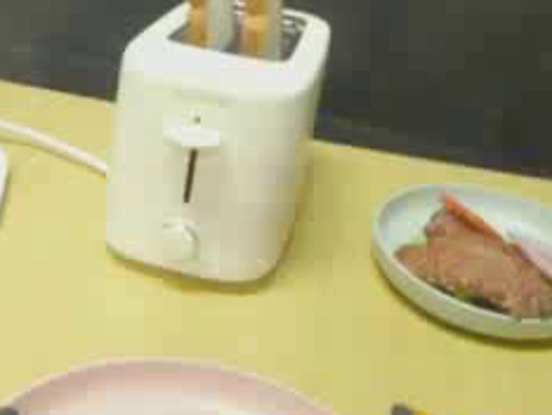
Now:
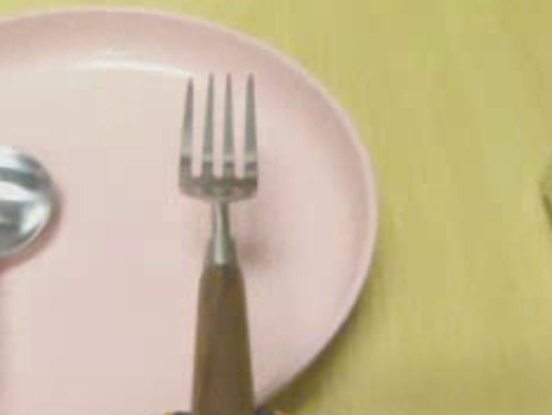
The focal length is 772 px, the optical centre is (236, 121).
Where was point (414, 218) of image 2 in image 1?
out of view
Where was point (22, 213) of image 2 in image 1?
out of view
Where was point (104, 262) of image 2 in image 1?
out of view
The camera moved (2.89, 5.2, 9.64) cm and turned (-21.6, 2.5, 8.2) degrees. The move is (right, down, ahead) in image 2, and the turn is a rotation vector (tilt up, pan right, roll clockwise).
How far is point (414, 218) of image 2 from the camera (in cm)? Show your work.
Match in image 1: out of view, so can't triangulate
Depth by eye ≈ 29.1 cm
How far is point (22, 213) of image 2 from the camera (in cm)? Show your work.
Match in image 1: out of view, so can't triangulate
Depth by eye ≈ 26.3 cm
